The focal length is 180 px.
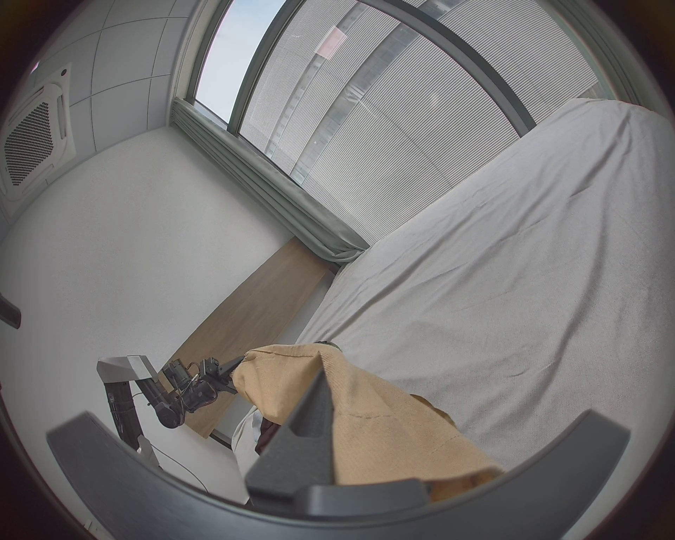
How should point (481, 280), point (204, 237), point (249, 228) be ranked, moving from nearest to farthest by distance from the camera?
1. point (481, 280)
2. point (204, 237)
3. point (249, 228)

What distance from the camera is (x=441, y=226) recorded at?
2.167 ft

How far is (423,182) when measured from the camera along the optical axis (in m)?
1.01

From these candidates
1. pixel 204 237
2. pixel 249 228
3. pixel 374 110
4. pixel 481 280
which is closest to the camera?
pixel 481 280

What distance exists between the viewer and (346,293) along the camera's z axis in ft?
3.22

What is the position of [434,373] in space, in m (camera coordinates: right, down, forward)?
(0.169, 0.178, 0.268)

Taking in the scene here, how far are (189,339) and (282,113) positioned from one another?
5.310ft

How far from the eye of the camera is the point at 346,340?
2.045 ft

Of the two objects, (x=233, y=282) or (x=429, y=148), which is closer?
(x=429, y=148)

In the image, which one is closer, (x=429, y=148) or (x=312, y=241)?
(x=429, y=148)

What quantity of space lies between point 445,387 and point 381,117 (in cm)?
128.0

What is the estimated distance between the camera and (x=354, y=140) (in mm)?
1031

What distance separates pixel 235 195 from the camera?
1345mm

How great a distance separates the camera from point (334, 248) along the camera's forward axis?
1432 millimetres

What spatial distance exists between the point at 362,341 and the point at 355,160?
1115 millimetres

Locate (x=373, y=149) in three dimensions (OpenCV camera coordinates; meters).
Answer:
(0.228, -0.765, 1.024)

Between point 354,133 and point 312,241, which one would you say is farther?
point 312,241

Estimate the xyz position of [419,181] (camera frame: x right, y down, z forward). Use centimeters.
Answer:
(51.6, -55.4, 101.5)

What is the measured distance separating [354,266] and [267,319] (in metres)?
0.68

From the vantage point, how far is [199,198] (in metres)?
1.15

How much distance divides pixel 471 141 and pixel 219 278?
5.566ft

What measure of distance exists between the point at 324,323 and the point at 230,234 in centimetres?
93.4

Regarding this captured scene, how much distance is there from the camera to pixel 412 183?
3.432 feet
